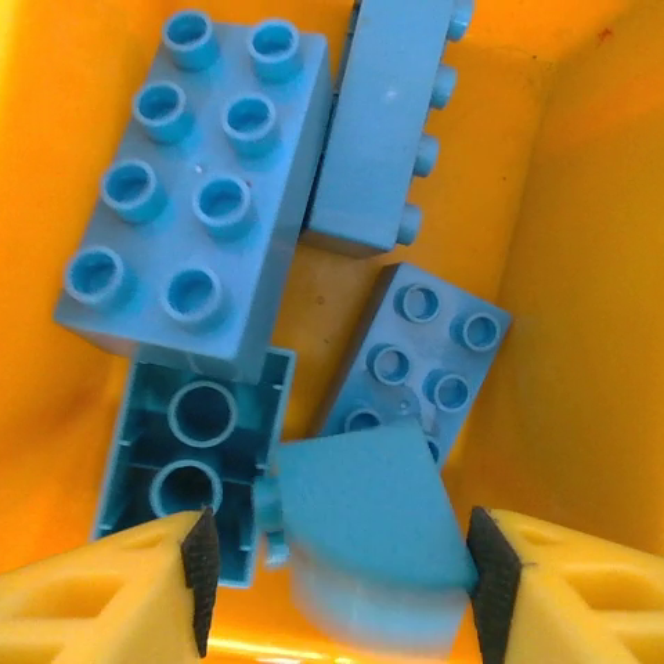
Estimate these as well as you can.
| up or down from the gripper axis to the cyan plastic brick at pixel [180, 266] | up |
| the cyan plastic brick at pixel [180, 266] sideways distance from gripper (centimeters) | left by 2.6 |
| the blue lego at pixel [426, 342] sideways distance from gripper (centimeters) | right by 2.1 |
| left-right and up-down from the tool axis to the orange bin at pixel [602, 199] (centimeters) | right by 5.4, up by 4.8 |
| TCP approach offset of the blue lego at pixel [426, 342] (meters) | 0.047 |
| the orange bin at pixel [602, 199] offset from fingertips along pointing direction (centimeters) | 4.4 |
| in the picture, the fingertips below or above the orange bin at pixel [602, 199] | below |
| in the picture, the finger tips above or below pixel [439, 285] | below |
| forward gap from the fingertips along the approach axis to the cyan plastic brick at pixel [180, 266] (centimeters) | 1.4 |
